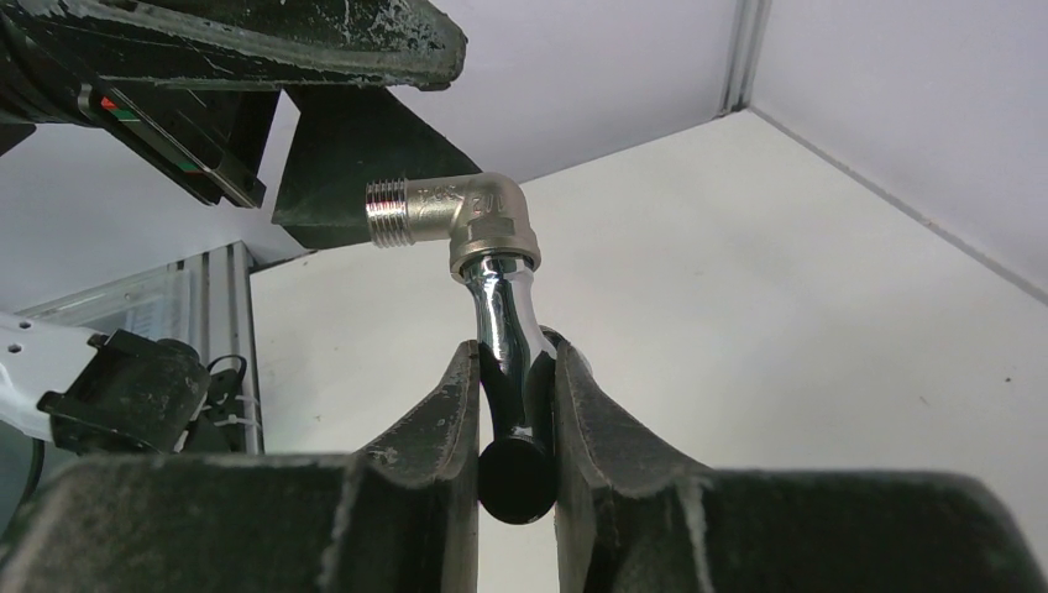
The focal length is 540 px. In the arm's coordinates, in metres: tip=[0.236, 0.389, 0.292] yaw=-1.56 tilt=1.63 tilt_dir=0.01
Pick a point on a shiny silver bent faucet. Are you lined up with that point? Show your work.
Shiny silver bent faucet: pixel (467, 209)
Going straight down, the gripper lands at: (522, 356)
Offset right in the picture ≈ -0.012 m
Offset up in the picture ≈ 0.027 m
Picture right, in the arm's axes = (cos(yaw), sin(yaw)) = (cos(-1.56), sin(-1.56)) = (0.011, -1.000)
Picture up, in the arm's axes = (-sin(yaw), cos(yaw)) = (1.000, 0.011)
Move = offset right × picture right + offset up × picture up = -0.012 × (0.011, -1.000) + 0.027 × (1.000, 0.011) = (0.027, 0.012) m
Target = tip + move = (0.236, 0.389) + (0.027, 0.012) = (0.263, 0.401) m
Length of the move = √(0.027² + 0.012²) = 0.030 m
Lined up (within 0.02 m)? 0.030 ≥ 0.02, so no
